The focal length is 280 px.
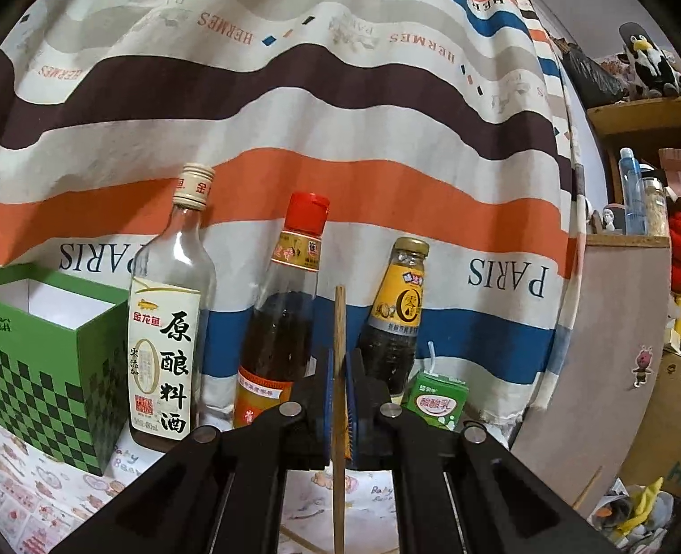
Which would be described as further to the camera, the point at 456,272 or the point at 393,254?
the point at 456,272

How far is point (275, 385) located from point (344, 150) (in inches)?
9.21

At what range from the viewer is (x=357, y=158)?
0.844 feet

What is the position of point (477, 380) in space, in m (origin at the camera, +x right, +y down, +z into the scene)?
(0.170, 0.127, 0.292)

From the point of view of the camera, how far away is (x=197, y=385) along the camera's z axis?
0.657 feet

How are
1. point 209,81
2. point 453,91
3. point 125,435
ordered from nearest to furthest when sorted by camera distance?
point 125,435
point 209,81
point 453,91

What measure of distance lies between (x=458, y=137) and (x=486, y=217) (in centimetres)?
10.9

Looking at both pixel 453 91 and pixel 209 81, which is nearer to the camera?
pixel 209 81

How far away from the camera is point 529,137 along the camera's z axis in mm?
249

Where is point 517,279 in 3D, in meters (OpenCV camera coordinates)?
(0.195, 0.001, 0.258)

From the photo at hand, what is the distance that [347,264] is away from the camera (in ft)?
0.85

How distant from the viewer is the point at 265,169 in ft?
0.71

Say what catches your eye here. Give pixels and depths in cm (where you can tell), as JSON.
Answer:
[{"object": "wooden chopstick", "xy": [339, 326], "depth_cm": 13.6}, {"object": "green checkered box", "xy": [46, 357]}, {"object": "red-capped bottle", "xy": [283, 317], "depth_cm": 22.0}, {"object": "cooking wine bottle", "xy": [169, 317], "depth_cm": 17.4}, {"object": "oyster sauce bottle", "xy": [395, 317], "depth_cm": 24.2}, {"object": "green drink carton", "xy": [438, 400], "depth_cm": 27.3}]

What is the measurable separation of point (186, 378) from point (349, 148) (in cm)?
26.3

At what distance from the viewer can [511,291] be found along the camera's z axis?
0.27m

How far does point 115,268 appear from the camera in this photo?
0.22 meters

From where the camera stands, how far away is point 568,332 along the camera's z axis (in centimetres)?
28.0

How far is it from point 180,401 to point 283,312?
0.387 ft
